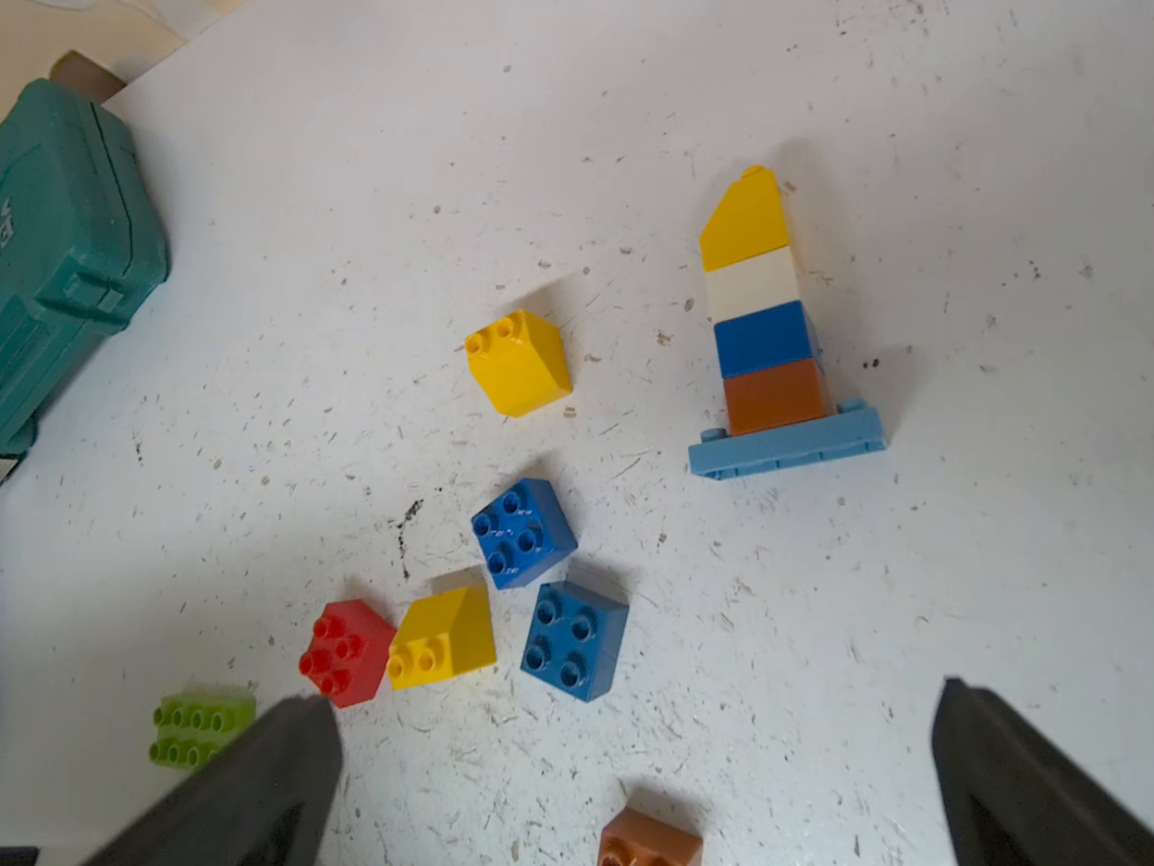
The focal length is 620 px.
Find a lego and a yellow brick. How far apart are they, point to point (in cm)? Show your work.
Lego: at (521, 526), depth: about 25.6 cm
Yellow brick: at (447, 627), depth: about 25.3 cm
Offset across the image: about 4.8 cm
Depth offset = 25.6 - 25.3 = 0.3 cm
Straight-line distance = sqrt(offset across the image^2 + depth offset^2) = sqrt(4.8^2 + 0.3^2) = 4.8 cm
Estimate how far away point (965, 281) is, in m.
0.225
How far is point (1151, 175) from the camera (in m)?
0.209
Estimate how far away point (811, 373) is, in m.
0.208
